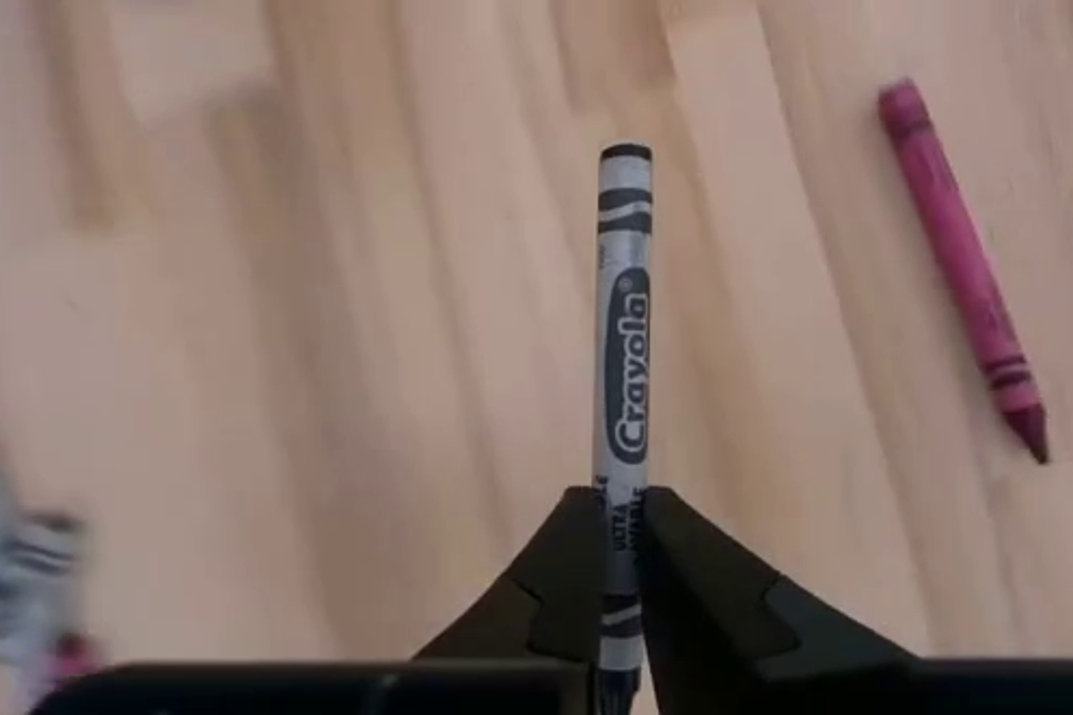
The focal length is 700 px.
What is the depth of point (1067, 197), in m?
0.161
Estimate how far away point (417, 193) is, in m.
0.175
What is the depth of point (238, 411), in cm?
17.8
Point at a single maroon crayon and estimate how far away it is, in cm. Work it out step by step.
Pixel: (963, 258)
Opposite edges: (893, 82), (1040, 463)
Size in the image = √((1040 - 893)² + (463 - 82)²) = 408 px
Physical size ≈ 9.3 cm
Distance from the camera = focal length · physical size / size in the image = 700 · 9.3 / 408 = 16.0 cm
